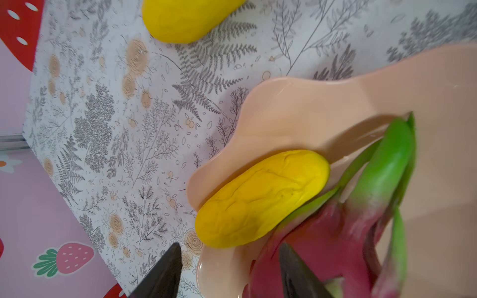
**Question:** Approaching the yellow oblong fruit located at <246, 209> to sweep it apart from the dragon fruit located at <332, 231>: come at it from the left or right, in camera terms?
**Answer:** right

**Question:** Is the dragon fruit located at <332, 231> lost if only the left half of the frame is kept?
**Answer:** yes

